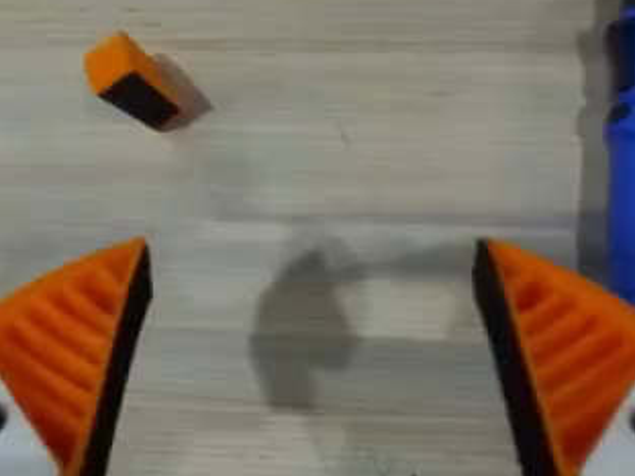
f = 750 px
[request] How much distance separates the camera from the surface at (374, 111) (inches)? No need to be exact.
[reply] about 15in
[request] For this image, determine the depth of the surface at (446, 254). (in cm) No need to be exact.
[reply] about 38cm
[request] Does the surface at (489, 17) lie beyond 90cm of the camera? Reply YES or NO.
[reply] NO
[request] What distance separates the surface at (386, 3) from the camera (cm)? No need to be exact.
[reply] about 39cm
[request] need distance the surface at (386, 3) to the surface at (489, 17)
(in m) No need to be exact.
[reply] about 0.05m
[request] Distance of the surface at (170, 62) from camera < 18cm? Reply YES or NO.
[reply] NO
